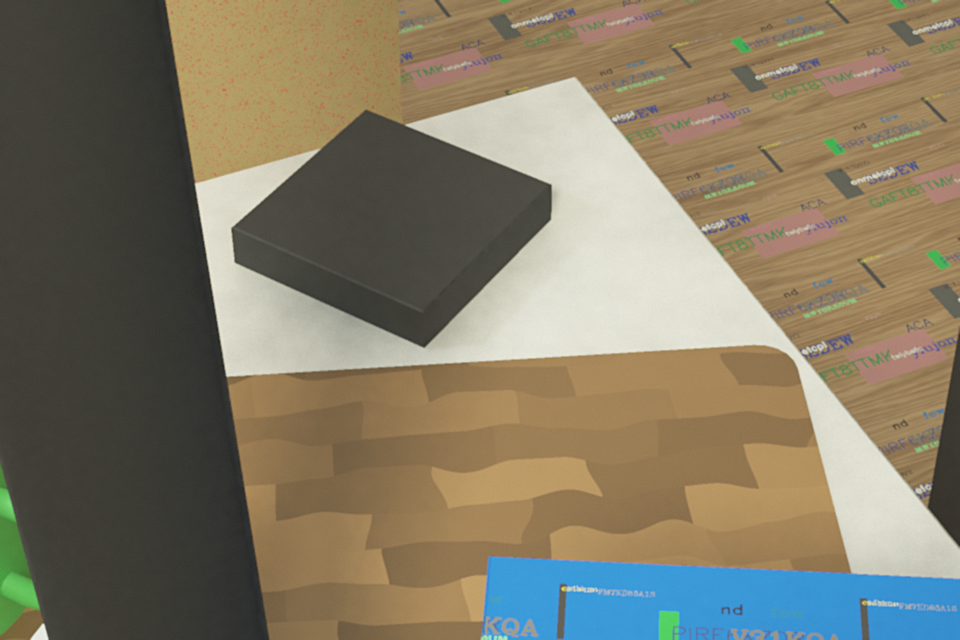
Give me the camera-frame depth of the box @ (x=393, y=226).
about 100.9 cm
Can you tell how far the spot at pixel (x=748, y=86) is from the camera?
about 261.0 cm
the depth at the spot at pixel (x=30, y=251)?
about 51.4 cm
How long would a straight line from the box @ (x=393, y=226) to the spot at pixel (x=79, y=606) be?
about 42.6 cm
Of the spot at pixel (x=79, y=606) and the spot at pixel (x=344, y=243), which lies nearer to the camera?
the spot at pixel (x=79, y=606)
